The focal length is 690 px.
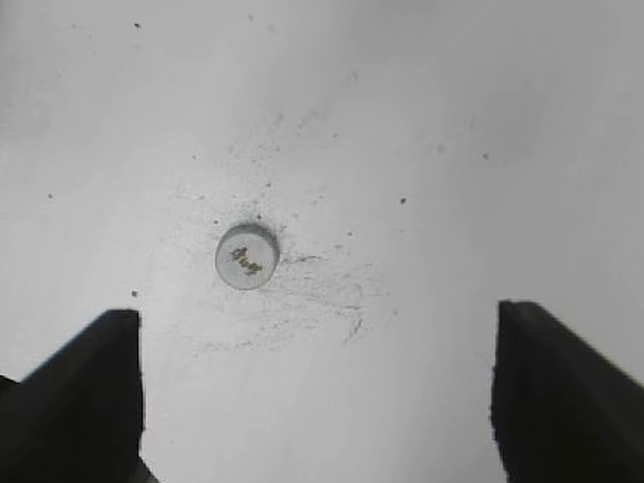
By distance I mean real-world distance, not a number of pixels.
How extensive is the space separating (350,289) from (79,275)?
0.13 m

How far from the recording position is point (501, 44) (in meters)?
0.32

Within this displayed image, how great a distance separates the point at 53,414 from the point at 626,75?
1.020ft

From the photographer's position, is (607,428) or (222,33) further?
(222,33)

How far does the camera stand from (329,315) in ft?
1.15

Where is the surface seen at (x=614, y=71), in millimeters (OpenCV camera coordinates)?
(137, -80, 323)

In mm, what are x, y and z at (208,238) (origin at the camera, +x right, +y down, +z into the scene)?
(-55, -1, 340)

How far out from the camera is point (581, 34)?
0.32 m

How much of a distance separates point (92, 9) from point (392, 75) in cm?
14.0

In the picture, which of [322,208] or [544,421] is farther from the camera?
[322,208]

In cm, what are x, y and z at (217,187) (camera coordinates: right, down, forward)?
(-5.0, -2.6, 33.4)

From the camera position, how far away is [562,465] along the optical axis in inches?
3.70

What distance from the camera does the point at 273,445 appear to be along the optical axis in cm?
36.5

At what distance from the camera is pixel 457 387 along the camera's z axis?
1.178ft

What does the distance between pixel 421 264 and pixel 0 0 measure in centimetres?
22.9

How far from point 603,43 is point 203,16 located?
18.5cm

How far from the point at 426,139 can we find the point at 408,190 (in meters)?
0.03

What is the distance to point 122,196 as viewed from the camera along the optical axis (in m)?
0.33

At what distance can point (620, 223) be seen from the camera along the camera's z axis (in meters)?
0.34

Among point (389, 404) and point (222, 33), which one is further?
point (389, 404)

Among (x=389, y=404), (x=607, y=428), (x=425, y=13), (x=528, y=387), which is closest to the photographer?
(x=607, y=428)

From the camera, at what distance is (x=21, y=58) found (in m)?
0.32

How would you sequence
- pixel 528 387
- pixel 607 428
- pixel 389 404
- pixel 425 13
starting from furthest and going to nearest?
pixel 389 404
pixel 425 13
pixel 528 387
pixel 607 428
